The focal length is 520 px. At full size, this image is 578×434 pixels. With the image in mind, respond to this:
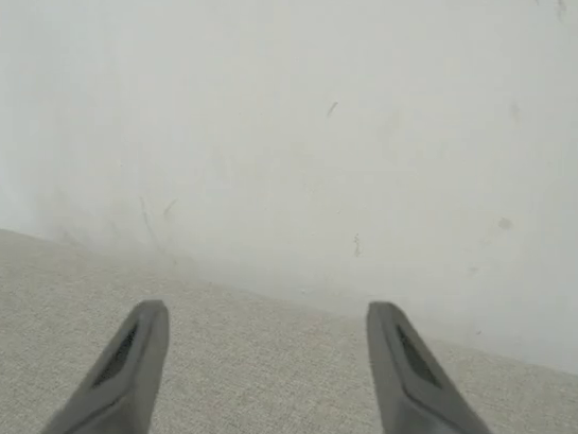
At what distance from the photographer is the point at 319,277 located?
520mm

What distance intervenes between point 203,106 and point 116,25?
0.395ft

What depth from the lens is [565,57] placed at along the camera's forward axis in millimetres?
354

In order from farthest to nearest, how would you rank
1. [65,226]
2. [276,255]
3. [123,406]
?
[65,226] > [276,255] > [123,406]

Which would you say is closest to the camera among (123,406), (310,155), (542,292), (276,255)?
(123,406)

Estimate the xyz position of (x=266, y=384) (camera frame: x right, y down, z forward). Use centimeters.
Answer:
(-1.3, 9.8, 29.7)

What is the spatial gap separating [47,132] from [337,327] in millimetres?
457

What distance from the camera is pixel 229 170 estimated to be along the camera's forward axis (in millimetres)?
521

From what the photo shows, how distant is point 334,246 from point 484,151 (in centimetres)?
16.2

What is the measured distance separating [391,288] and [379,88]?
7.12 inches

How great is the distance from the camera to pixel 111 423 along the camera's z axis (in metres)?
0.077

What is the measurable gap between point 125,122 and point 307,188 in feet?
0.722

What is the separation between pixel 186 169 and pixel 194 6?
159 mm

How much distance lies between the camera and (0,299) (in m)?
0.382

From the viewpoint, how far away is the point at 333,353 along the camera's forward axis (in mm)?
333

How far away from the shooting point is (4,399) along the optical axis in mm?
276

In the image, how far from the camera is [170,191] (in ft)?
1.874

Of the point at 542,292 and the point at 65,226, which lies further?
the point at 65,226

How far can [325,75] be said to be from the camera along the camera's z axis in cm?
43.7

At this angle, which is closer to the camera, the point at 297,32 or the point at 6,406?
the point at 6,406

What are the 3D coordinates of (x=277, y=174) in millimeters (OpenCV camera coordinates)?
(-12, -38, 496)

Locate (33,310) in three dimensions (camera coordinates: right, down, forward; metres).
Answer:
(-0.187, 0.069, 0.370)

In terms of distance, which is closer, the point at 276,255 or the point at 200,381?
the point at 200,381
